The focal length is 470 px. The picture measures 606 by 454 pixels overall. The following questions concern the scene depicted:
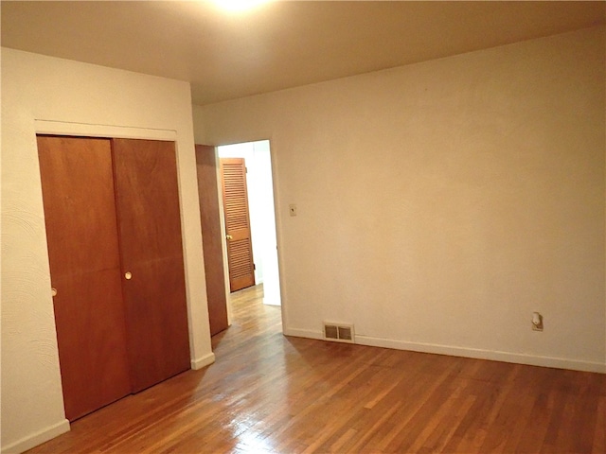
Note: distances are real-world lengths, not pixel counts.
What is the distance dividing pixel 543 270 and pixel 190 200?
9.25 feet

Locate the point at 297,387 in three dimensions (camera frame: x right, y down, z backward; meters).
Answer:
(-0.04, 1.20, -3.53)

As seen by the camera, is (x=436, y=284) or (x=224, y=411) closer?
(x=224, y=411)

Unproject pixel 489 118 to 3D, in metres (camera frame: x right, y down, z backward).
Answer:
(1.42, -0.83, -3.61)

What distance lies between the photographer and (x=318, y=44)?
10.5ft

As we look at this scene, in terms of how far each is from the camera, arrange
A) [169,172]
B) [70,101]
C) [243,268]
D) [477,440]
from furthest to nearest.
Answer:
[243,268] → [169,172] → [70,101] → [477,440]

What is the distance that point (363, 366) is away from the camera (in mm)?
3855

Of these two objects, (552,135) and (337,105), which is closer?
(552,135)

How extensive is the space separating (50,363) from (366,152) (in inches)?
114

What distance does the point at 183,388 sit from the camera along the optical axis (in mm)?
3645

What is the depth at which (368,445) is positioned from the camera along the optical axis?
2.69 metres

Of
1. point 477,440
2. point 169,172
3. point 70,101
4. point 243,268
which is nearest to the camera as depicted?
point 477,440

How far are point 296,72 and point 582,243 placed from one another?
99.2 inches

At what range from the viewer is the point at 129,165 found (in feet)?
11.6

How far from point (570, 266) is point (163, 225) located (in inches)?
121

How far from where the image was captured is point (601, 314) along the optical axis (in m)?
3.35

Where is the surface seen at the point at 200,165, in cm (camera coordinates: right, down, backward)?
(-106, -63, -491)

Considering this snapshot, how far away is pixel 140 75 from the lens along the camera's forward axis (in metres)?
3.61

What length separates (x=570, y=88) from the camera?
3320mm

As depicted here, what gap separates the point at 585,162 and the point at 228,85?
113 inches

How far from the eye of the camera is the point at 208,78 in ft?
12.7

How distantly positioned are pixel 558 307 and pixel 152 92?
3.47 metres

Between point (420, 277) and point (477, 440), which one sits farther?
point (420, 277)
